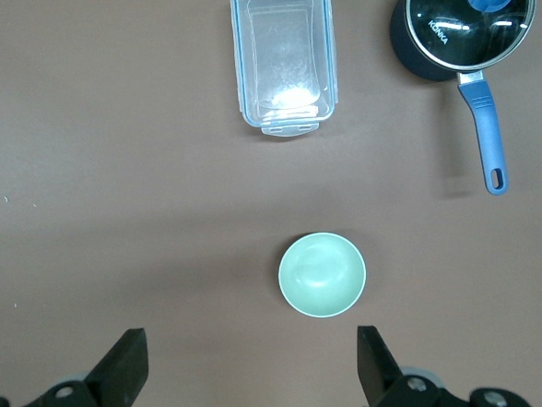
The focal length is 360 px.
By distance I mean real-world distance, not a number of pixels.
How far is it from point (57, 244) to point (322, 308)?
45.4cm

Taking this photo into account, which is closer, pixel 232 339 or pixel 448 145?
pixel 448 145

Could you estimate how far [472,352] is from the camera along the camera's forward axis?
1.995 feet

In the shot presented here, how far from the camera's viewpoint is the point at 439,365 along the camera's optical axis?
2.008 ft

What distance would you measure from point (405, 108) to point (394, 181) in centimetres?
11.7

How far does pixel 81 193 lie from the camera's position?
1.943 ft

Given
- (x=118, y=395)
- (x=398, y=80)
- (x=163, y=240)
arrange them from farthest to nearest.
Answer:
(x=163, y=240)
(x=398, y=80)
(x=118, y=395)

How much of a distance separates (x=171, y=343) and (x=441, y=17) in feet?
2.167

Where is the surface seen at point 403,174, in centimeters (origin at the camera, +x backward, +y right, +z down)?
(-57.8, 21.6, -4.7)

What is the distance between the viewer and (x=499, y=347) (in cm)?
60.6

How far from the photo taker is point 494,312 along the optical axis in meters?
0.599

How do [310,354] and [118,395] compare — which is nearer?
[118,395]

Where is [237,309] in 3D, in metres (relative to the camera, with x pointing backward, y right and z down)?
(-0.610, -0.057, 0.181)

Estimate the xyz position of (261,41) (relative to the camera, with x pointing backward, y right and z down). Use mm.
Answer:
(-498, -14, -227)

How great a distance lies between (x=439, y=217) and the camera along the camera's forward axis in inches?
22.98

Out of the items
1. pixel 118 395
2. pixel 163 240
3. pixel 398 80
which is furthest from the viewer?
pixel 163 240

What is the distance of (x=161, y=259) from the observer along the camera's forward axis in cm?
60.2

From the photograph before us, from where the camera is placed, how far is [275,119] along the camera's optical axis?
1.625 feet

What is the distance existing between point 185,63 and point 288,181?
24.8cm

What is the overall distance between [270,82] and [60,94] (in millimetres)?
346

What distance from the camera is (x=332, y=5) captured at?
0.551 m

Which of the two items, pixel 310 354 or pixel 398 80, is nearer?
pixel 398 80

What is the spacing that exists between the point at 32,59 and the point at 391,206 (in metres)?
0.624
